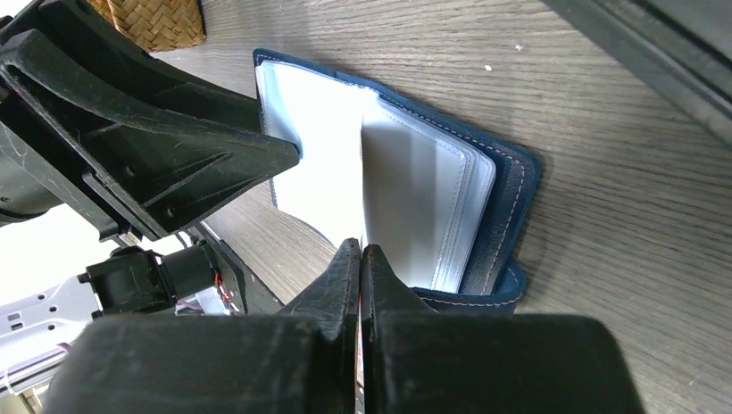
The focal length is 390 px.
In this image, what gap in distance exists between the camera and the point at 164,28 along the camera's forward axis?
0.290 m

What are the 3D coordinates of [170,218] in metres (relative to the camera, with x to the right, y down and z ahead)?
(-0.102, 0.006, 0.201)

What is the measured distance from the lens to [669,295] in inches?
3.96

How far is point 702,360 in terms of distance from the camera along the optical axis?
99 mm

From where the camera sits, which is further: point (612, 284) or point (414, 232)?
point (414, 232)

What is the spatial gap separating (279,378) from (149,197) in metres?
0.184

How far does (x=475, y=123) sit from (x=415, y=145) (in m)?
0.026

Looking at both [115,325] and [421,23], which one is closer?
[115,325]

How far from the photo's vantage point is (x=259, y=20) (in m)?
0.233

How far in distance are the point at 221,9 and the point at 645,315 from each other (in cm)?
30.0

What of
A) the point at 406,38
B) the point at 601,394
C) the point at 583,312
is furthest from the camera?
the point at 406,38

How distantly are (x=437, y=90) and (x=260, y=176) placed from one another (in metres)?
0.110

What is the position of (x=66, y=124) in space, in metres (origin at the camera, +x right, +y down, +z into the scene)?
(-0.120, -0.033, 0.154)

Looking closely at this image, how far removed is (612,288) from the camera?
11.2 cm

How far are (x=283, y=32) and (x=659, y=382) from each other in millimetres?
224

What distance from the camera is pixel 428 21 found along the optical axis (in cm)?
13.5

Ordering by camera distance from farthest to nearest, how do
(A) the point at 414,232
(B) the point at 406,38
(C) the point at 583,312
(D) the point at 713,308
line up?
(A) the point at 414,232 → (B) the point at 406,38 → (C) the point at 583,312 → (D) the point at 713,308

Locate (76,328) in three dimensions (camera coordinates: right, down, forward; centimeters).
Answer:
(-31.3, 13.2, 41.5)

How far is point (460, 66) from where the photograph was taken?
13.1 centimetres

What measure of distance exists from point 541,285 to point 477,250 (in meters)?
0.025

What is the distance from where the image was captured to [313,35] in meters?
0.193

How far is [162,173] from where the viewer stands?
19.0 centimetres

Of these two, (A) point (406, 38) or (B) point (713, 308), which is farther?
(A) point (406, 38)
